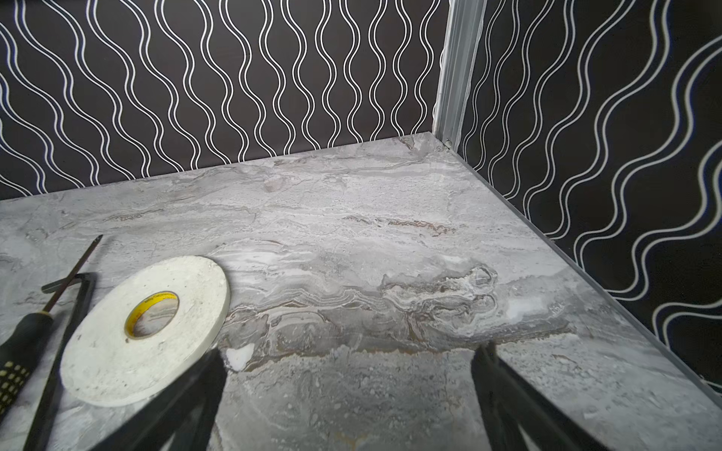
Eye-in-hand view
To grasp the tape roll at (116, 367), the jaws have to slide left.
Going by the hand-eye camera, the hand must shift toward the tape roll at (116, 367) down.
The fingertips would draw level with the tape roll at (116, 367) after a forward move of 5.8 centimetres.
